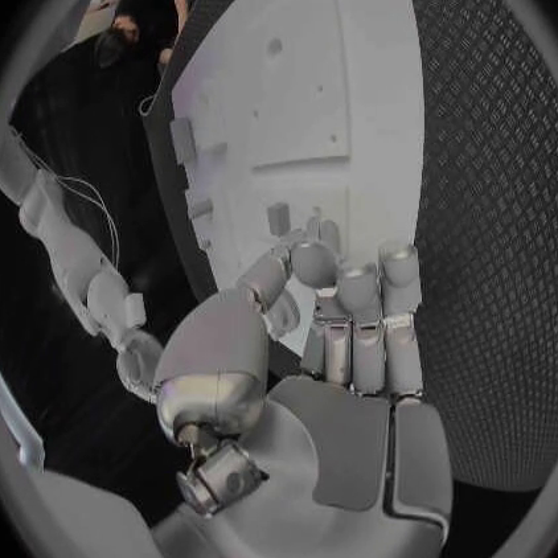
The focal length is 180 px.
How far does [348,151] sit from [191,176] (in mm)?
294

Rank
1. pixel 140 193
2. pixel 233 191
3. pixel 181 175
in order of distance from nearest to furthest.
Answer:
pixel 233 191 → pixel 181 175 → pixel 140 193

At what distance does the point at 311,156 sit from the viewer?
12.0 cm

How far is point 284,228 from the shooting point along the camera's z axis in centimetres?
15.8

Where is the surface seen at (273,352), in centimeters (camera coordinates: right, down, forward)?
(-1.3, 12.2, 36.4)

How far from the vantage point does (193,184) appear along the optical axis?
0.294 meters

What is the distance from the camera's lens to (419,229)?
0.097 m

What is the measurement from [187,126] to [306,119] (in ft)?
0.715

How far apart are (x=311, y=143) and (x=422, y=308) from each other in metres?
0.135

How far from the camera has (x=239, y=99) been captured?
0.470 feet

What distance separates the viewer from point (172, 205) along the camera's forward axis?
0.463 meters

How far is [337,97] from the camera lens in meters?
0.088

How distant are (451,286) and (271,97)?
18.3 cm

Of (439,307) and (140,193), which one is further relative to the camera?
(140,193)

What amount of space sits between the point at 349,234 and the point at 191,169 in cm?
29.1

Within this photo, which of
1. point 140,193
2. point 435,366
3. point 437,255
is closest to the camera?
point 437,255

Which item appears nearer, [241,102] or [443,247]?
[443,247]

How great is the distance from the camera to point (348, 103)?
89mm

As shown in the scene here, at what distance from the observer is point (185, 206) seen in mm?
381

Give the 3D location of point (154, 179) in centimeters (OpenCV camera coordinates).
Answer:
(-48.1, -29.8, 55.4)

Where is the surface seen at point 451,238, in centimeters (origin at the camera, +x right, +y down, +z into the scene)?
(11.3, -2.1, 8.2)

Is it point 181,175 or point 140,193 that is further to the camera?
point 140,193
